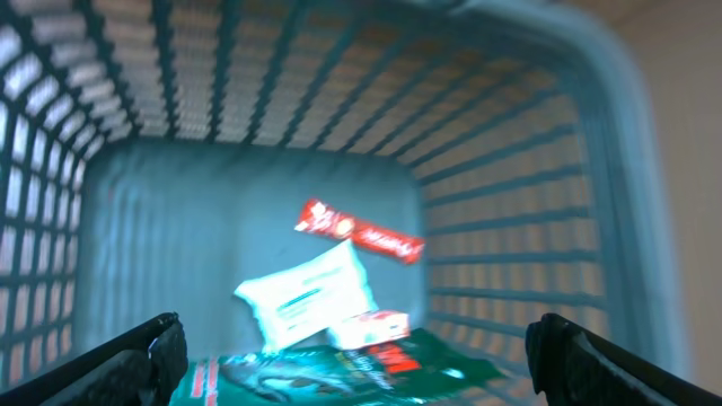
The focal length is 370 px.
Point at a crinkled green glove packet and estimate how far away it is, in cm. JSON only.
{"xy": [407, 371], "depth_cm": 31.2}
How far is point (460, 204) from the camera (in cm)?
40.4
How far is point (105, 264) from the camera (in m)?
0.322
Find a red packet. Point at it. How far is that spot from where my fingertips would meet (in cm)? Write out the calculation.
Where the fingertips would meet: at (358, 333), depth: about 9.5 cm
Red packet: at (324, 221), depth: about 40.8 cm
Ahead = object depth - fingertip depth = 40.8 - 9.5 = 31.3 cm
Right of the fingertips: about -4.1 cm
Down from the fingertips: about -1.4 cm
Straight-line distance = sqrt(ahead^2 + right^2 + down^2) = sqrt(31.3^2 + (-4.1)^2 + (-1.4)^2) = 31.6 cm
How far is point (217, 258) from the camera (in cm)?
36.3
